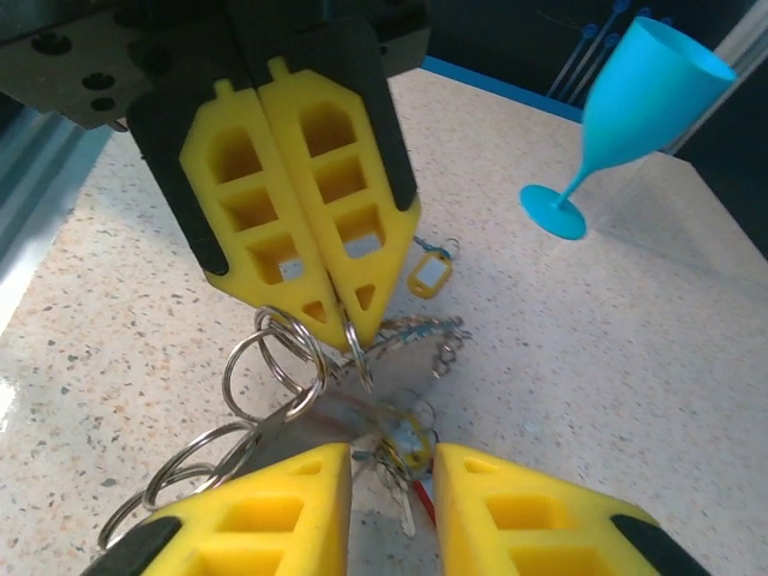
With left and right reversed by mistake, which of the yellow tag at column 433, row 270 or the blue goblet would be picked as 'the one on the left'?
The blue goblet
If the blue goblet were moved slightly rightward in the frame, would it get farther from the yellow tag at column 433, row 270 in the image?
Yes
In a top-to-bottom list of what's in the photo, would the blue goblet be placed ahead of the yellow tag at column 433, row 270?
Yes
